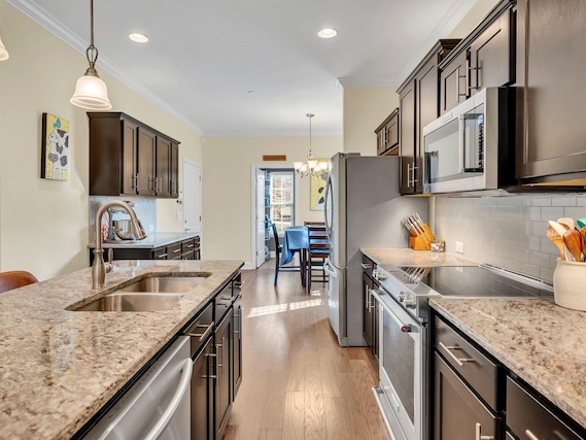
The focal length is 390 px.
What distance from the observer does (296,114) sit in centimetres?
626

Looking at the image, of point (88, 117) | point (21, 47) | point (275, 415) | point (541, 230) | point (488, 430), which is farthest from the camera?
point (88, 117)

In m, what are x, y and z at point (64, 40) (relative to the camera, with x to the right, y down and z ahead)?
(-1.97, -1.54, 3.28)

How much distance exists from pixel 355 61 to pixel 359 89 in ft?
1.95

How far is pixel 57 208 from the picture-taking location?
3.24 m

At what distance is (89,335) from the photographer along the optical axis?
1092mm

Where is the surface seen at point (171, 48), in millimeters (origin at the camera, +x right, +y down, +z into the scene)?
(-1169, -1642, 3685)

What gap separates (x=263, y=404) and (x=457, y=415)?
4.66ft

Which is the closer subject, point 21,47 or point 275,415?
point 275,415

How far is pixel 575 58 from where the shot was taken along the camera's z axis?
4.04 ft

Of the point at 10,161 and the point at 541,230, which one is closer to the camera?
the point at 541,230

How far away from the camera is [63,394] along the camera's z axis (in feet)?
2.45

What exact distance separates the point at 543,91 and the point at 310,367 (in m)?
2.42

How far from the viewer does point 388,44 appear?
3.66m

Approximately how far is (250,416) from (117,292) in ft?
3.79

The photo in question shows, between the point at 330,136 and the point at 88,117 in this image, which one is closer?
the point at 88,117

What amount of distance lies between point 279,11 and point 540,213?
2341 millimetres

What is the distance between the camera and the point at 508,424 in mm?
1055

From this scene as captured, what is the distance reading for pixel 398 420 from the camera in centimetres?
203

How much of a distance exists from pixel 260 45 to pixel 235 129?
12.5 feet

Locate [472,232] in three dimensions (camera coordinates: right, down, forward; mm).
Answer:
(1232, 85, 2679)

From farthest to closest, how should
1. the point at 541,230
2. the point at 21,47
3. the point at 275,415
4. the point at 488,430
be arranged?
the point at 21,47 > the point at 275,415 > the point at 541,230 > the point at 488,430

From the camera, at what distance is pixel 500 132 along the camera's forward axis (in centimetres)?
160
